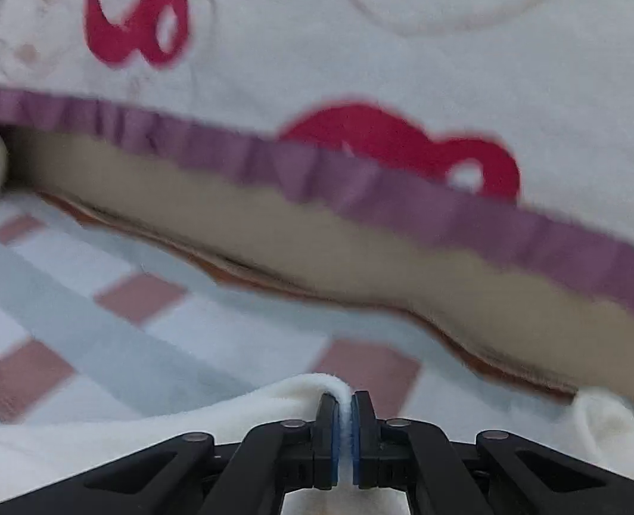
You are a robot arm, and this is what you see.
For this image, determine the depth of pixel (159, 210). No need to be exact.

18 inches

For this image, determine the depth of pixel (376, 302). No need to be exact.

14 inches

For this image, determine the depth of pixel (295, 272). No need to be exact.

16 inches

